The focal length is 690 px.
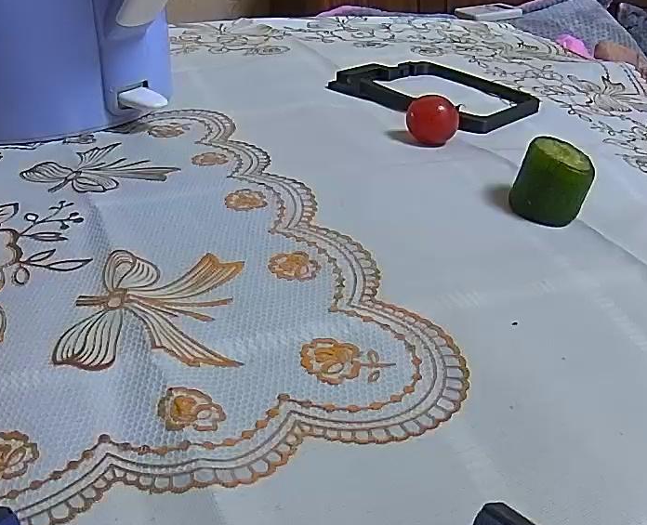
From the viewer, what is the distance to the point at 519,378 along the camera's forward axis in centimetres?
20.4

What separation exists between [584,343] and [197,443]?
0.132 metres

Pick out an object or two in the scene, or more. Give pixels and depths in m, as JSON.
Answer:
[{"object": "red cherry tomato", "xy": [431, 118], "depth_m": 0.358}, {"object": "tablecloth", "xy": [349, 306], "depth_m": 0.231}]

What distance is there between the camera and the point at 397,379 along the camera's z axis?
201 mm

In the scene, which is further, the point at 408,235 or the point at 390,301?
the point at 408,235

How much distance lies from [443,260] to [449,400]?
0.256ft

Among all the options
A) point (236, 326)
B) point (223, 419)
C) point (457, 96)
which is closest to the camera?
point (223, 419)

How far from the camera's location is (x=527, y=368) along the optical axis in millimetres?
209

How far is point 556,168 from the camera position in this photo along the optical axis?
11.29 inches

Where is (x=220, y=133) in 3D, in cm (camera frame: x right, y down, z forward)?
(-5.4, -7.0, 36.5)

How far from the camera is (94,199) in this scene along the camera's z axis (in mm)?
289

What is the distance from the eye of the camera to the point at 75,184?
30.1 cm

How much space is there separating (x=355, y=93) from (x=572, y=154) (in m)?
0.176

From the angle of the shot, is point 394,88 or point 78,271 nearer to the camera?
point 78,271

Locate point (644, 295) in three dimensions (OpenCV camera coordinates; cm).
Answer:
(12.6, 0.9, 25.1)

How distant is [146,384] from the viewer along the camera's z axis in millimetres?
192

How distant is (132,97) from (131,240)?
0.135 metres

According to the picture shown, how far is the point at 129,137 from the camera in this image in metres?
0.358
